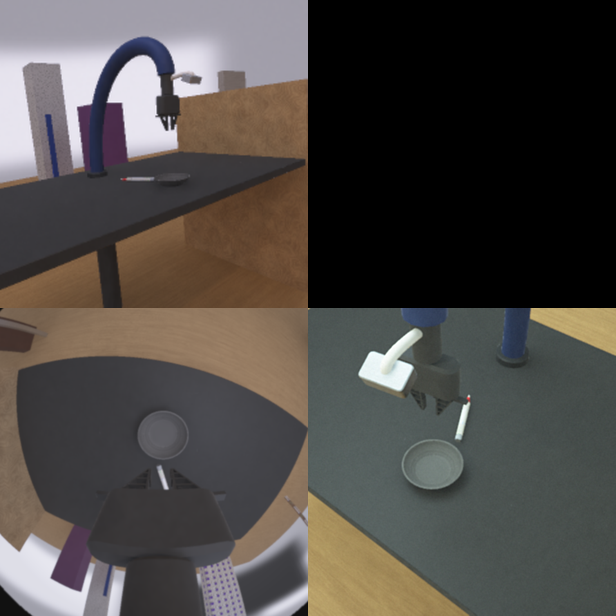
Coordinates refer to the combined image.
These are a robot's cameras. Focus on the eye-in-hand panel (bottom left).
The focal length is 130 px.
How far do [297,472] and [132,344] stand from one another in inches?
102.53

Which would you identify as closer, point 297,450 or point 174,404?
point 174,404

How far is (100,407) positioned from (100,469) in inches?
7.59

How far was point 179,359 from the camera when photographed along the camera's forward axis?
70.5 cm

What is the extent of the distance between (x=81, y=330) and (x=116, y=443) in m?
1.15

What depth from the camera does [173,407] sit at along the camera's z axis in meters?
0.30

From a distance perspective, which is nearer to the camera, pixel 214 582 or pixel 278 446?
pixel 278 446

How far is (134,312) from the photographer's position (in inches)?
19.96

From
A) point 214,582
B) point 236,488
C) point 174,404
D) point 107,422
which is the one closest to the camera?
point 174,404

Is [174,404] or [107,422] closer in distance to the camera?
[174,404]

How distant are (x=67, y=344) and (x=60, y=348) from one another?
0.304 ft

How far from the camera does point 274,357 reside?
53.6 cm

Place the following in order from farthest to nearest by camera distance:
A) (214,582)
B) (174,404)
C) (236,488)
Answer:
(214,582) > (236,488) > (174,404)

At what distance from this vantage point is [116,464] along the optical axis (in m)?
0.39

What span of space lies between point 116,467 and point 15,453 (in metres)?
0.51

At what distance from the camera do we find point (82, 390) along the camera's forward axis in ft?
0.94

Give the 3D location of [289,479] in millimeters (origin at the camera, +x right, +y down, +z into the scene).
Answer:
(1949, 325, 1182)

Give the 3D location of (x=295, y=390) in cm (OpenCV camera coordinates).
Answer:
(151.1, -70.6, 63.6)

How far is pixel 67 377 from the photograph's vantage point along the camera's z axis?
0.867 feet

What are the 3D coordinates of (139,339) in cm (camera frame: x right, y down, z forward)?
(-12.4, -86.0, 63.8)

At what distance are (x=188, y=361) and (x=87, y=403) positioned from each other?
802 mm

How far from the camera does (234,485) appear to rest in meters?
0.41

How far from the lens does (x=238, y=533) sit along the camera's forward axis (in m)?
0.61
